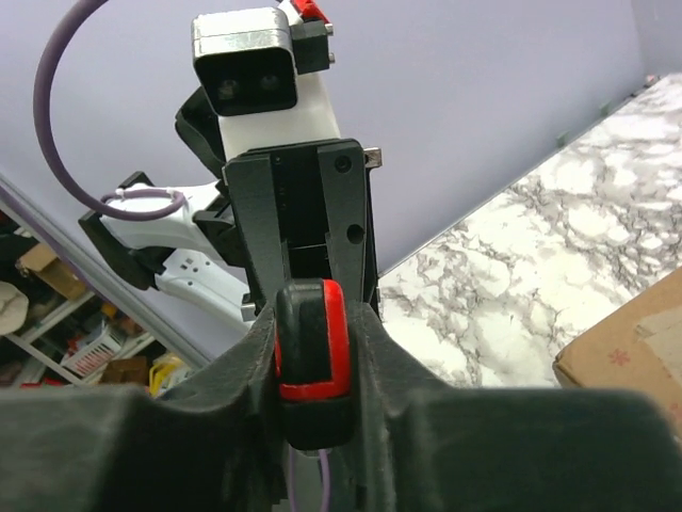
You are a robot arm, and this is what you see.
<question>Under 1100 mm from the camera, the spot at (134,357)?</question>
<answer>no</answer>
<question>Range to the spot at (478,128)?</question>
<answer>roughly 781 mm</answer>
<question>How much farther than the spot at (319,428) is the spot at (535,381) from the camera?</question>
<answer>roughly 377 mm</answer>
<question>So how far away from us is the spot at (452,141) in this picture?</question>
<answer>roughly 779 mm</answer>
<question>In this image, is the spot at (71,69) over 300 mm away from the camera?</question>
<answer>yes</answer>
